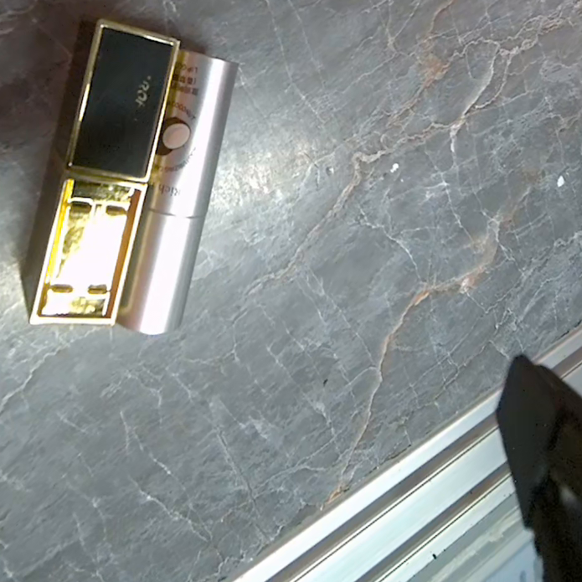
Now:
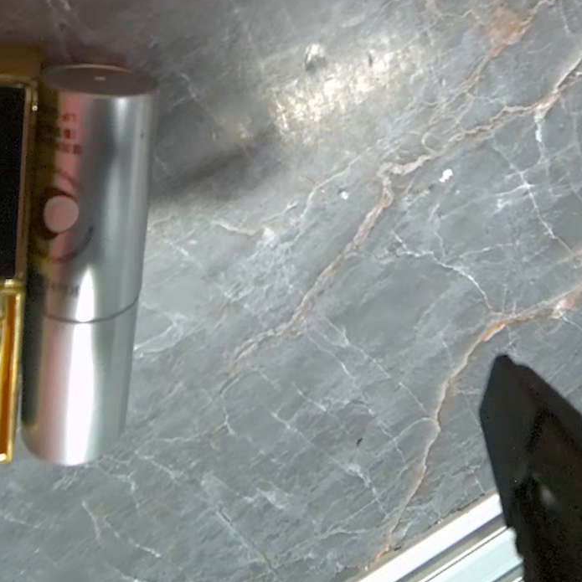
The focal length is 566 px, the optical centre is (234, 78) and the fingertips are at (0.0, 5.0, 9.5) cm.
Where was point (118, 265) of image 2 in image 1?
[201, 181]
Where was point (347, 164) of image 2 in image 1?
[333, 149]
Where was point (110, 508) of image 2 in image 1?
[140, 420]
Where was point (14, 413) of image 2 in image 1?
[120, 291]
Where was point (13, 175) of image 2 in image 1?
[156, 102]
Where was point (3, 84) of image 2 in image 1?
[161, 40]
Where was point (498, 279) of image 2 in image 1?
[425, 254]
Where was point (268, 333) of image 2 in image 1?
[271, 276]
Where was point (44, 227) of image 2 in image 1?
[163, 145]
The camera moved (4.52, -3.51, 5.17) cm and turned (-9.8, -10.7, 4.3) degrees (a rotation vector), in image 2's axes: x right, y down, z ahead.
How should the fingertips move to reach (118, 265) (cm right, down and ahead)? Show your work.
In image 1: (201, 181)
Lens distortion: small
Corrected for the turn = (201, 181) rotated by (9.8, 10.7, -4.3) degrees = (311, 81)
Parallax in x = 311 - 118 = 193 px
Pixels from centre = 311 - 234 = 77 px
Depth = (focal length * move right - pixels from centre * move ahead) / parallax = (566 * 4.52 - 77 * 5.17) / 193 = (2558.32 - 398.09) / 193 = 2160.23 / 193 = 11.2 cm
Right of the camera ≈ -2.3 cm
Down from the camera ≈ 3.5 cm
Offset = (right, down, depth) - fingertips = (-2.3, 3.5, 11.2) - (0.0, 5.0, 9.5) = (-2.3, -1.5, 1.7) cm
Between the fingers? no
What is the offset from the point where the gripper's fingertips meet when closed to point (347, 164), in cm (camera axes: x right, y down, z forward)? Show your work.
In image 1: (333, 149)
Lens distortion: small
Corrected for the turn = (333, 149) rotated by (9.8, 10.7, -4.3) degrees = (448, 41)
Parallax in y = 41 - 164 = -123 px
Pixels from centre = 41 - 78 = -37 px
Depth = (focal length * move down - pixels from centre * move ahead) / parallax = (566 * (-3.51) - (-37) * 5.17) / (-123) = (-1986.66 - (-191.29)) / (-123) = -1795.37 / (-123) = 14.6 cm
Right of the camera = (x - centre x) * depth / focal length = (347 - 234) * 14.6 / 566 = 2.9 cm
Down from the camera = (y - centre y) * depth / focal length = (164 - 78) * 14.6 / 566 = 2.2 cm
Offset = (right, down, depth) - fingertips = (2.9, 2.2, 14.6) - (0.0, 5.0, 9.5) = (2.9, -2.8, 5.1) cm
Between the fingers? no
